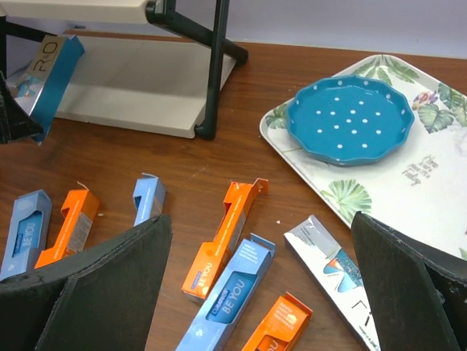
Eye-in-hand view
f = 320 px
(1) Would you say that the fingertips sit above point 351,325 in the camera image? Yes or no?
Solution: yes
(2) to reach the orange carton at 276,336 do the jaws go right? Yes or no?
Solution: yes
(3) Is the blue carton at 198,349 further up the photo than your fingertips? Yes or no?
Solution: no
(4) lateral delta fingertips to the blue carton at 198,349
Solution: left by 6.6 centimetres
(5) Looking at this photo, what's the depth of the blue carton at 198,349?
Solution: 32.9 centimetres
